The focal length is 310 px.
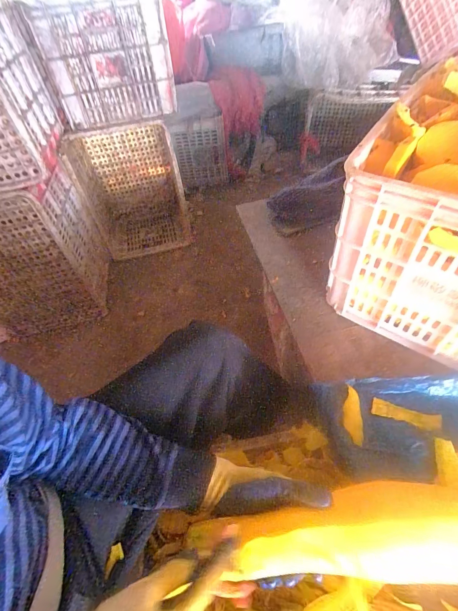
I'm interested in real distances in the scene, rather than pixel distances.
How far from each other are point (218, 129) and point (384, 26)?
1.011m

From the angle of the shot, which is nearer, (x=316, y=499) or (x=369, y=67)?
(x=316, y=499)

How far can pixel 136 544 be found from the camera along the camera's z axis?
413 mm

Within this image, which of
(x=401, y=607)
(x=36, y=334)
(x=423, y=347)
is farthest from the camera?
(x=36, y=334)

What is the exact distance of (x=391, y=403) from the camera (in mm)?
495

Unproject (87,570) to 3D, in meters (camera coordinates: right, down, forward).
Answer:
(-0.178, 0.334, 0.387)

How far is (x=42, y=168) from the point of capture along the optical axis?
746 millimetres

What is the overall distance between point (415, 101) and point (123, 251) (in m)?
1.111

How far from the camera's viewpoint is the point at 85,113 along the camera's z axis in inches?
34.17

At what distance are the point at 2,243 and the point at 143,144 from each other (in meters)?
0.646

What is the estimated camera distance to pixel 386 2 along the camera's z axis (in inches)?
53.95

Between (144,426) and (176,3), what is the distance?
182.9 centimetres

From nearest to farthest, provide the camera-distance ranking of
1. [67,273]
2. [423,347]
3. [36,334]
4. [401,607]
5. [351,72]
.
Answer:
[401,607]
[423,347]
[67,273]
[36,334]
[351,72]

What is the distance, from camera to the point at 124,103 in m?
0.879

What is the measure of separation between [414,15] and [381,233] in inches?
60.63

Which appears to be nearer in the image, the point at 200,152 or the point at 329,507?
the point at 329,507

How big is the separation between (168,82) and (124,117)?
161mm

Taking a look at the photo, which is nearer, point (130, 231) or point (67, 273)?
point (67, 273)

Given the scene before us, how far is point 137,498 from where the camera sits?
15.44 inches

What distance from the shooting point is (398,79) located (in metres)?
1.329

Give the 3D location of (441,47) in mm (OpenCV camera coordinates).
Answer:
(911, -1103, 1313)

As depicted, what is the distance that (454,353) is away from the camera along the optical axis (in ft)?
1.650

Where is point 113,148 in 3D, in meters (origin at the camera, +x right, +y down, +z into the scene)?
(-0.453, -0.615, 1.201)
